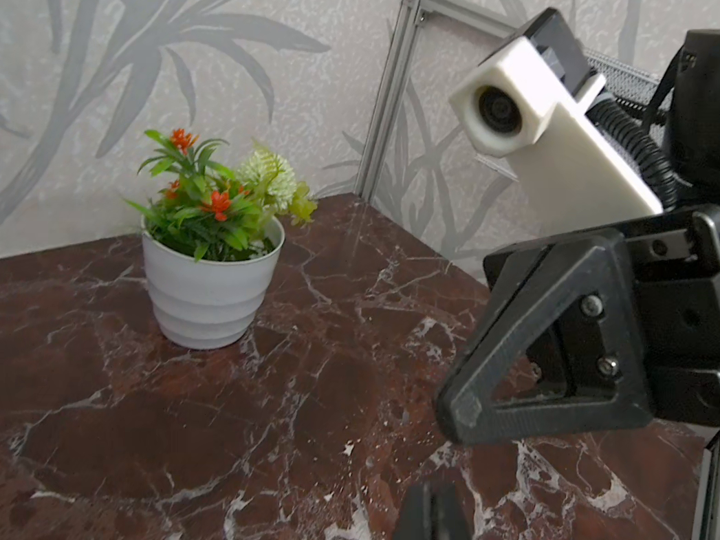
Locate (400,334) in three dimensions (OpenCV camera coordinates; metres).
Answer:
(0.059, 0.078, 0.613)

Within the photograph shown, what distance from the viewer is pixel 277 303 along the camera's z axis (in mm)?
606

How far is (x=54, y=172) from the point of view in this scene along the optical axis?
1.900 feet

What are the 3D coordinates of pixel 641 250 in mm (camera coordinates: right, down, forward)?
(106, -7, 158)

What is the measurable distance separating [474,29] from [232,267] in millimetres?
571

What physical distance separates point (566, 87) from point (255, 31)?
0.585 m

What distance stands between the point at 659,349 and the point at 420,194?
758 millimetres

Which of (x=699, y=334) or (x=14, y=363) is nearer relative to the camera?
(x=699, y=334)

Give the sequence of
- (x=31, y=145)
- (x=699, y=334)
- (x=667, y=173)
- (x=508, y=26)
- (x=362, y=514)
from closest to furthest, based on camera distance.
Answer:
1. (x=699, y=334)
2. (x=667, y=173)
3. (x=362, y=514)
4. (x=31, y=145)
5. (x=508, y=26)

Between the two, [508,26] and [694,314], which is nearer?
[694,314]

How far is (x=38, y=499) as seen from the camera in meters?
0.373

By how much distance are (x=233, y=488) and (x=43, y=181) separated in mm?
398

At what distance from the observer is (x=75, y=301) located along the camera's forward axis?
53.2 cm

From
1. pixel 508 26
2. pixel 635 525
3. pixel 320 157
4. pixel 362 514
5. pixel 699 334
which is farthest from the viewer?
pixel 320 157

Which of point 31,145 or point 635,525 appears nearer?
point 635,525

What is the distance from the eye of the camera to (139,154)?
63.3cm

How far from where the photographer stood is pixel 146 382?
0.472 m

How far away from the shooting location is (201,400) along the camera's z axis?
467 millimetres

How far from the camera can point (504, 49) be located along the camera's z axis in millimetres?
156

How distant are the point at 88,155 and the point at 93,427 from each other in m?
0.313

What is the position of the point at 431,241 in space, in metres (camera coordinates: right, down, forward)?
(0.148, -0.053, 0.899)

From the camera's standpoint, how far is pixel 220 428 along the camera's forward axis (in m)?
0.449

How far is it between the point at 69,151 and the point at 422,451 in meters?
0.501
